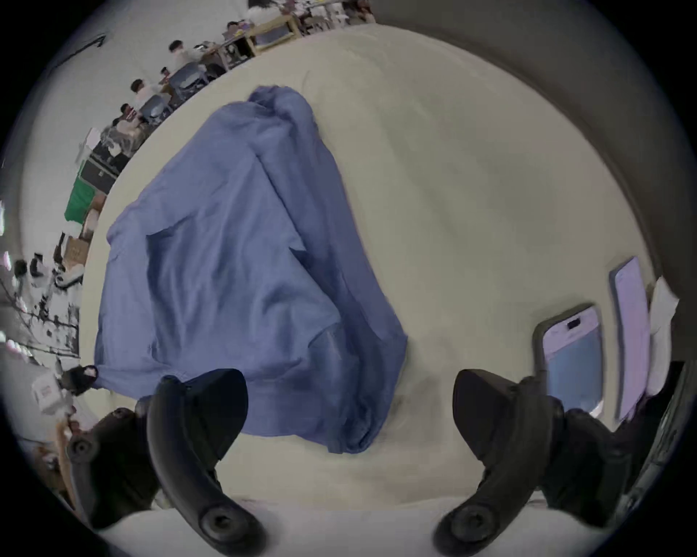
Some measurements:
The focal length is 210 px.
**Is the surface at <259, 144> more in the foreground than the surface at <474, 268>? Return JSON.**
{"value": false}

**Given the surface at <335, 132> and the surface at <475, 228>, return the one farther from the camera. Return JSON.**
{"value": "surface at <335, 132>"}

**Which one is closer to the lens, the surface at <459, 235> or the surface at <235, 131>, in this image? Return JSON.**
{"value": "surface at <459, 235>"}

